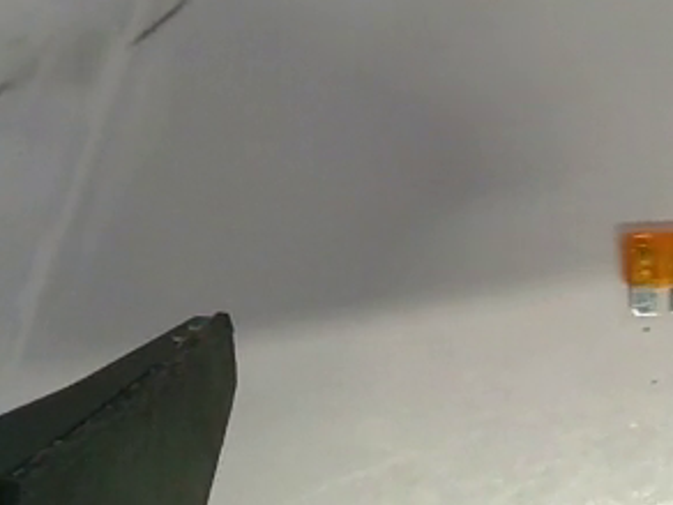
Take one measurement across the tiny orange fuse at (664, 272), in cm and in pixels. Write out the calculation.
Actual size ≈ 2.0 cm
Opposite edges: (664, 222), (664, 312)
Size in the image = 312 − 222 = 90 px
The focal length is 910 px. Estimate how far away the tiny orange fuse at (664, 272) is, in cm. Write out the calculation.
Depth = focal length × actual size / size in the image = 910 × 2.0 / 90 = 20.2 cm
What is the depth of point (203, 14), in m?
0.18
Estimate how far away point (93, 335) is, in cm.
18.6
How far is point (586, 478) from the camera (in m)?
0.20
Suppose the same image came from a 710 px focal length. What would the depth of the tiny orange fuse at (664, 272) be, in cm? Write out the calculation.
Depth = focal length × actual size / size in the image = 710 × 2.0 / 90 = 15.8 cm
